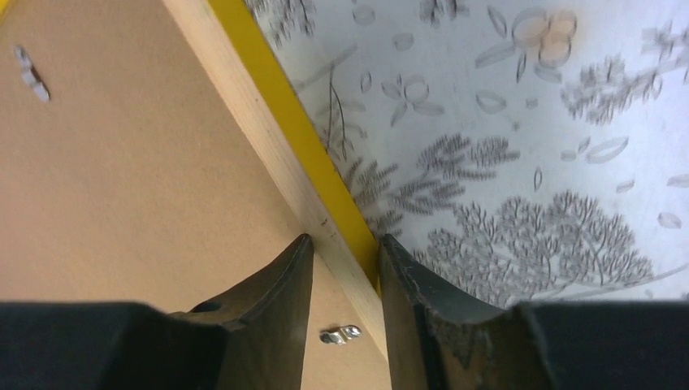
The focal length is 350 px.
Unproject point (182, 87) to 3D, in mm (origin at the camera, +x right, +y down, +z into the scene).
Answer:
(-67, -45, 142)

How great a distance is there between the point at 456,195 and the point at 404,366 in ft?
0.220

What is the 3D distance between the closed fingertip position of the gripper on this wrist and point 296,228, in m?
0.023

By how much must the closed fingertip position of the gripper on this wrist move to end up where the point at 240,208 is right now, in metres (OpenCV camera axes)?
(-0.048, -0.014, 0.012)

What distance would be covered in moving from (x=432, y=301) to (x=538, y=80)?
0.247 ft

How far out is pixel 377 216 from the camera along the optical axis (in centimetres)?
14.6

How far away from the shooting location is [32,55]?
0.529 ft

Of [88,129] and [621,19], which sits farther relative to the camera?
[88,129]

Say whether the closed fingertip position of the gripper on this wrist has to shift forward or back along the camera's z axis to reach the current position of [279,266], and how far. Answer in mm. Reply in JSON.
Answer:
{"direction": "back", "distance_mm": 46}

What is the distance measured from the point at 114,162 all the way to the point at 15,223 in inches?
5.13

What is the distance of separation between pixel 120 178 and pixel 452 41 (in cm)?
17.1

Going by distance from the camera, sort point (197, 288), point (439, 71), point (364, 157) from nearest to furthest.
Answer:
point (439, 71) → point (364, 157) → point (197, 288)

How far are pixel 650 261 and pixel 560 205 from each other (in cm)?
3.6

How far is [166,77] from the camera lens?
0.468ft

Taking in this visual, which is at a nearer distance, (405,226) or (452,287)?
(452,287)

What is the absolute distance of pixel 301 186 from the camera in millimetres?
135

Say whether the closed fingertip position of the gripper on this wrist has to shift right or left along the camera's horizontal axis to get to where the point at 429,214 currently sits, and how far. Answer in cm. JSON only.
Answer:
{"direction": "right", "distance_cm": 3.3}

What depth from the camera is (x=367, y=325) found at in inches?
6.19

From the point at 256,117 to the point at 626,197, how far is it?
0.420 ft

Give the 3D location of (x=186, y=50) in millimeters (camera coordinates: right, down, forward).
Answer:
(-62, -57, 134)

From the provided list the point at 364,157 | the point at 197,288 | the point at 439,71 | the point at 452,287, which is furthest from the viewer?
the point at 197,288

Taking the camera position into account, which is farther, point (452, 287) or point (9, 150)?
point (9, 150)

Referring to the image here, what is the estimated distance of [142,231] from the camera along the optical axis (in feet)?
0.638

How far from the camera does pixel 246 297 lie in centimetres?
8.1

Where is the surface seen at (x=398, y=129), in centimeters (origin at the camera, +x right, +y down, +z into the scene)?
(1.8, -2.5, 12.6)

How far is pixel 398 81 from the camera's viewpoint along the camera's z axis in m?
0.118

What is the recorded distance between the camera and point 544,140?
113mm
